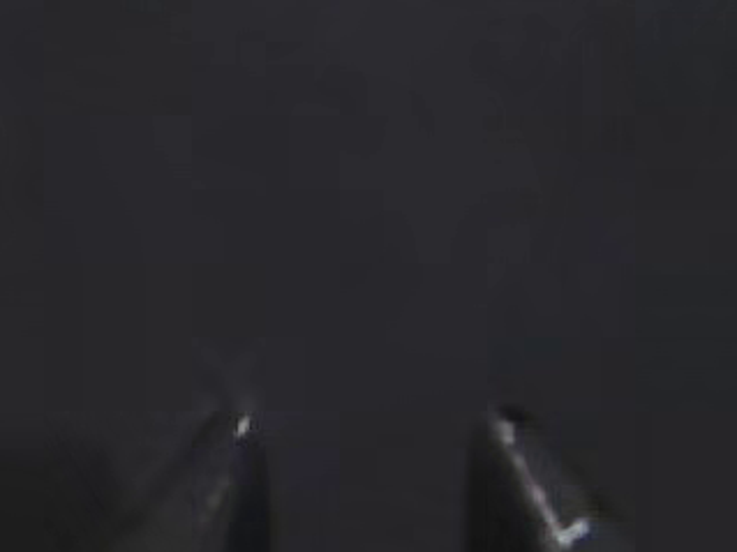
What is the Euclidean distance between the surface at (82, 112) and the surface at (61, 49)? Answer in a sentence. My estimate is 0.9 inches.
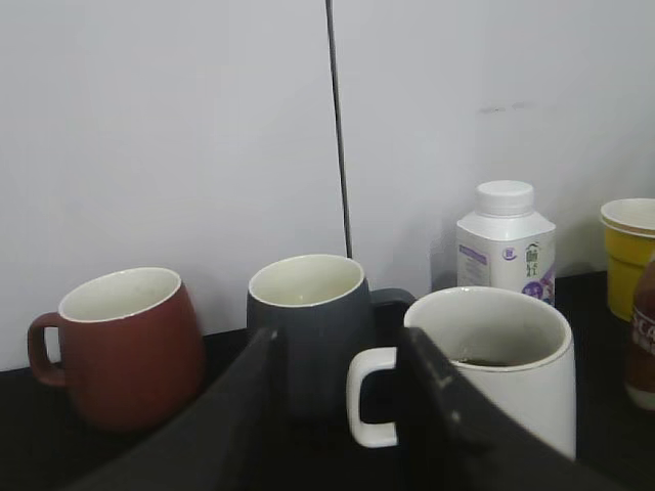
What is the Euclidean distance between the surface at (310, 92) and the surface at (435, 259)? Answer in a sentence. My estimate is 7.3 inches.
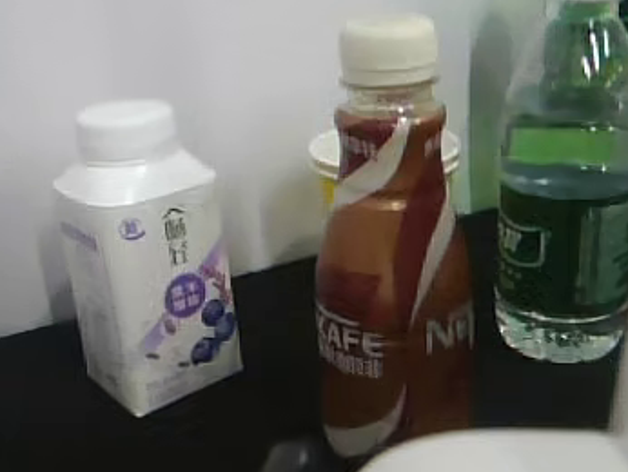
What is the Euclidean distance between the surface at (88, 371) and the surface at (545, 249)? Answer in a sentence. My estimate is 8.2 inches.
